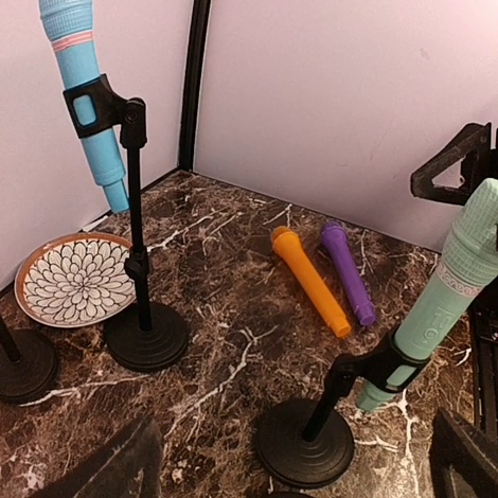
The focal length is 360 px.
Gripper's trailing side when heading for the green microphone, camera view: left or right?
Left.
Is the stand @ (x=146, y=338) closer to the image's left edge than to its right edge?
Yes.
